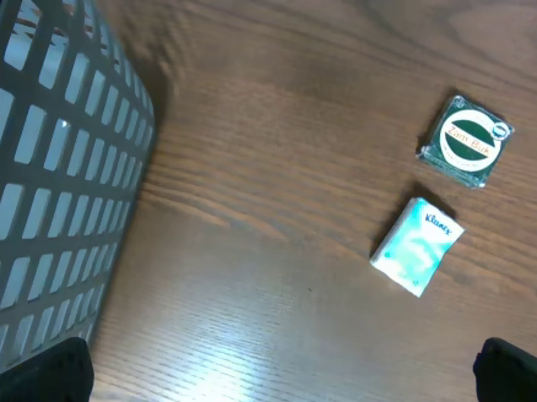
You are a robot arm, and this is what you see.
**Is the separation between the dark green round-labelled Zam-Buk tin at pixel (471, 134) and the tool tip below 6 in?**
Nope

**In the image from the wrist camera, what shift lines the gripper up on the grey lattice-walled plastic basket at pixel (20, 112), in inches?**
4.4 to the left / 1.6 up

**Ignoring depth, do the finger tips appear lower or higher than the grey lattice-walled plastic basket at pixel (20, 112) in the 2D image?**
Lower

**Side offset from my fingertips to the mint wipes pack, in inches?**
5.0 to the right

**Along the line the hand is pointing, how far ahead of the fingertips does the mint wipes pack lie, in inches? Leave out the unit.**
9.4

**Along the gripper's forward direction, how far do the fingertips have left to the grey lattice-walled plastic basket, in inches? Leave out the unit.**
4.0

